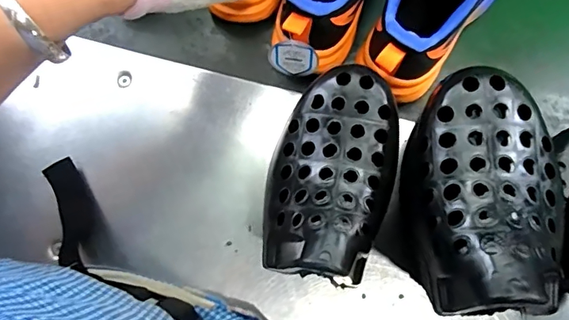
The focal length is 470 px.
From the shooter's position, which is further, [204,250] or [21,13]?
[204,250]

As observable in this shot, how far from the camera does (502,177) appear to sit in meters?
0.26

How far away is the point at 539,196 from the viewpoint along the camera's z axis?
0.877 feet

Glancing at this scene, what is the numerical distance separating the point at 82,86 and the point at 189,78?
107 millimetres

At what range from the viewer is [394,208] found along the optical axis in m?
0.44

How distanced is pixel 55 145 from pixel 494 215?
1.322 ft

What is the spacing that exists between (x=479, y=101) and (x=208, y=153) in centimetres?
26.9

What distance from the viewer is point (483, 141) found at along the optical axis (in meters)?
0.27

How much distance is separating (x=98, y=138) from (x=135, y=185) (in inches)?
2.48

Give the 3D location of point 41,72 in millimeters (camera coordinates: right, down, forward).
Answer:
(-244, -88, 471)

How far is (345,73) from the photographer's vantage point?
1.023ft

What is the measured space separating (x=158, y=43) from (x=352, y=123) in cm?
29.3

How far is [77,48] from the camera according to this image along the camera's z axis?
18.93 inches

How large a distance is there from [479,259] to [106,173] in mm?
353

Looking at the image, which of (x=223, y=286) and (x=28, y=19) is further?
(x=223, y=286)

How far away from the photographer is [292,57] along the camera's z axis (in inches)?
17.71

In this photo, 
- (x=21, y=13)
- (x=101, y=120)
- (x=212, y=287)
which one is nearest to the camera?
(x=21, y=13)

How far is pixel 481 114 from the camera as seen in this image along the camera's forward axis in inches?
10.80

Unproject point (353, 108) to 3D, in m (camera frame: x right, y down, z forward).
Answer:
(0.045, -0.033, 0.306)

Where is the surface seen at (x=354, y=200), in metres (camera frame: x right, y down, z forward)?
(0.043, 0.025, 0.287)

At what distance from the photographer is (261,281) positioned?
1.409ft

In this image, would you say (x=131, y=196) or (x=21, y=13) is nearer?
(x=21, y=13)

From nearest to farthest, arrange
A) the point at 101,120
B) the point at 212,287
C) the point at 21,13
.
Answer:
the point at 21,13 < the point at 212,287 < the point at 101,120
